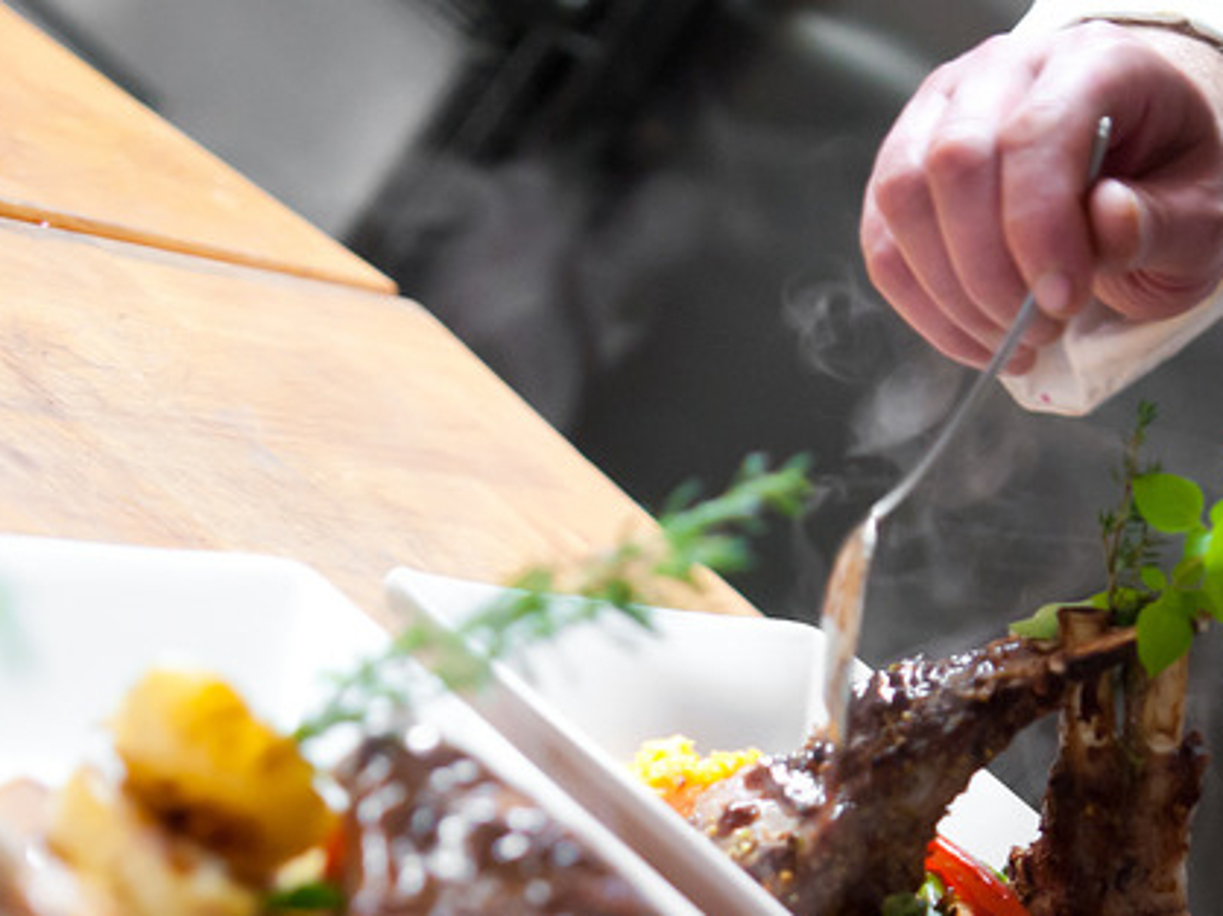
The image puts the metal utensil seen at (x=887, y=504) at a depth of 75 centimetres.
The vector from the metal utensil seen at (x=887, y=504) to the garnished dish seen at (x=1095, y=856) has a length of 12 centimetres.
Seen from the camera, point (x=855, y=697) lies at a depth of 78 centimetres.
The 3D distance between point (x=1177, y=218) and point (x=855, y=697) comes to 19 centimetres.
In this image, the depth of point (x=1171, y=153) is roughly 89 centimetres.
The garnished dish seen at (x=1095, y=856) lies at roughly 80 centimetres from the camera.
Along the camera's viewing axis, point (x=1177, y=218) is 87 centimetres out.
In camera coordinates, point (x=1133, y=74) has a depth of 85 centimetres.
